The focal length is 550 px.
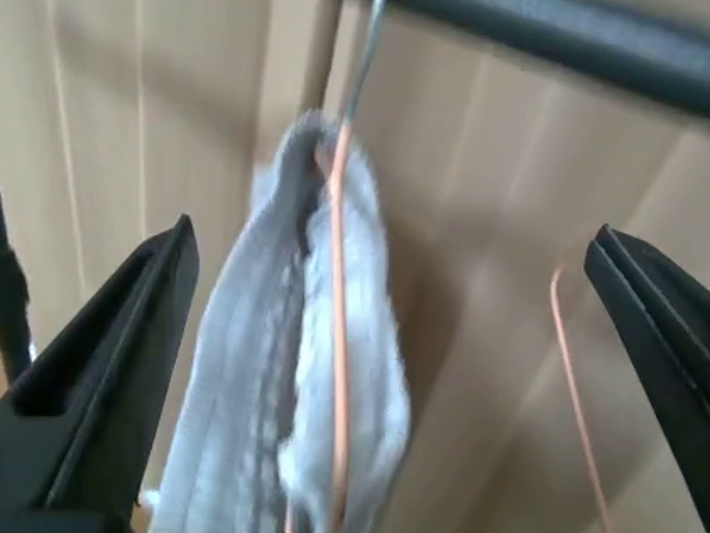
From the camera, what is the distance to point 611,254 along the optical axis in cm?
14.5

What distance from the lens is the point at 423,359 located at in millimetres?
469

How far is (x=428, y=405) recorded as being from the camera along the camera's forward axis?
496mm

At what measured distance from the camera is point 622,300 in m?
0.14

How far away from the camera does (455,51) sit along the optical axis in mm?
311

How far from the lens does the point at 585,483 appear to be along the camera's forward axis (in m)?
0.46

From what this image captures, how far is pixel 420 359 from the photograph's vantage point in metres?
0.47

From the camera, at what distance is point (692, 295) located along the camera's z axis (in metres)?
0.12

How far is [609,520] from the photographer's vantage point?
0.47m
